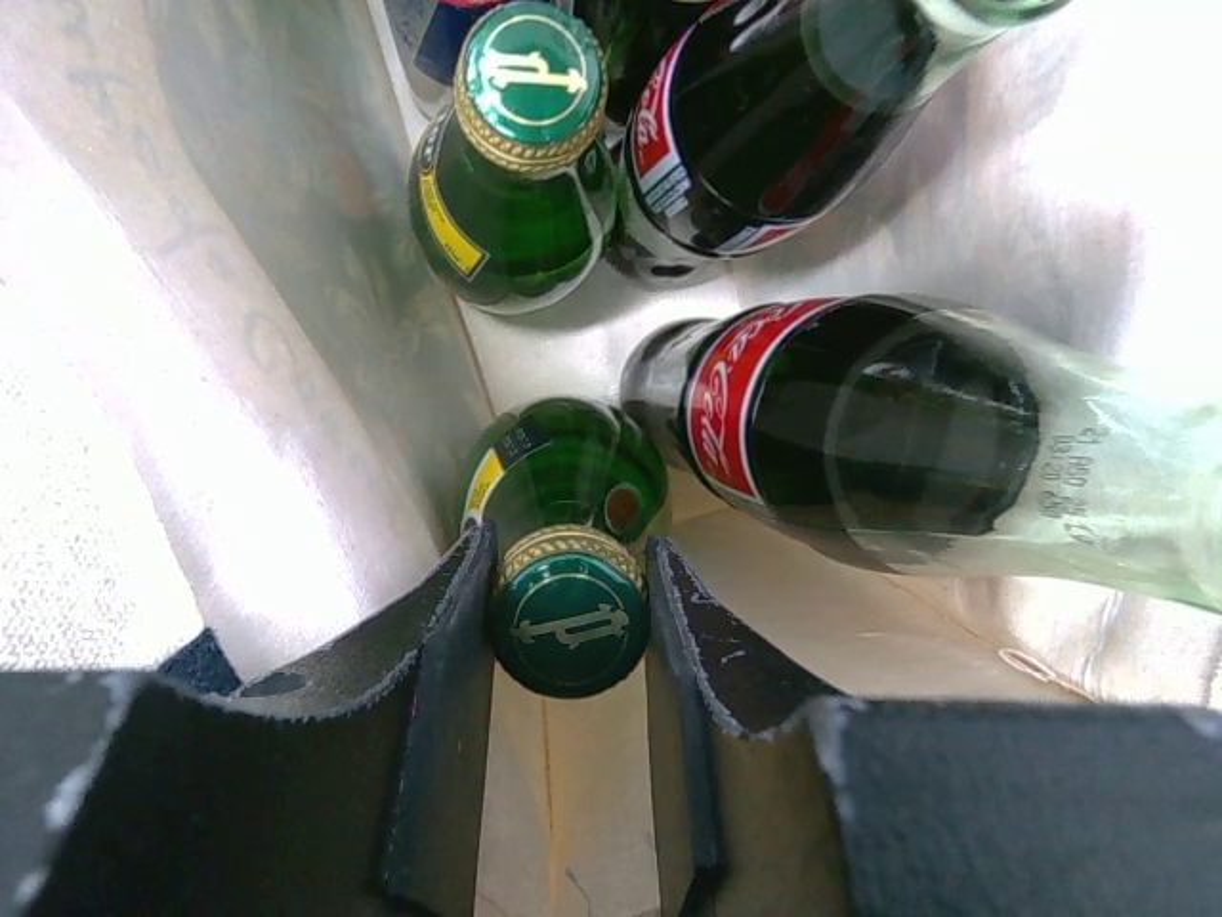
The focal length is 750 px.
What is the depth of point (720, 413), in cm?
18.3
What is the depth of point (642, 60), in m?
0.228
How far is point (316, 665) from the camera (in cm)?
8.2
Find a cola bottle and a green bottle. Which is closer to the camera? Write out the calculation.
Cola bottle: pixel (909, 434), depth ≈ 13.1 cm
Green bottle: pixel (485, 205), depth ≈ 18.4 cm
Comparison: 13.1 < 18.4
Answer: cola bottle
